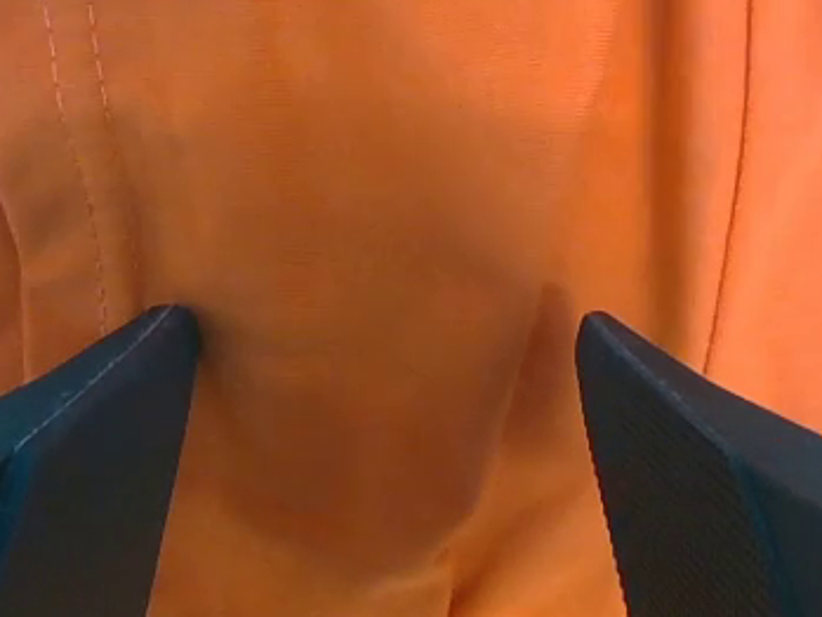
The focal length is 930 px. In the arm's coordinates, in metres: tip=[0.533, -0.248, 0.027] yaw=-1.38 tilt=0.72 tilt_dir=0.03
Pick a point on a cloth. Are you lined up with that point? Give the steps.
Cloth: pixel (396, 10)
Spot straight below the gripper: (378, 332)
Offset right in the picture ~ 0.002 m
Offset up in the picture ~ 0.051 m
Picture right, in the arm's axes = (cos(yaw), sin(yaw)) = (cos(-1.38), sin(-1.38)) = (0.190, -0.982)
Picture up, in the arm's axes = (-sin(yaw), cos(yaw)) = (0.982, 0.190)
Move = offset right * picture right + offset up * picture up = 0.002 * (0.190, -0.982) + 0.051 * (0.982, 0.190) = (0.050, 0.008) m
Target = tip + move = (0.533, -0.248) + (0.050, 0.008) = (0.583, -0.240) m
Distance to move = sqrt(0.050**2 + 0.008**2) = 0.051 m
Lined up (within 0.02 m)? 0.051 >= 0.02, so no
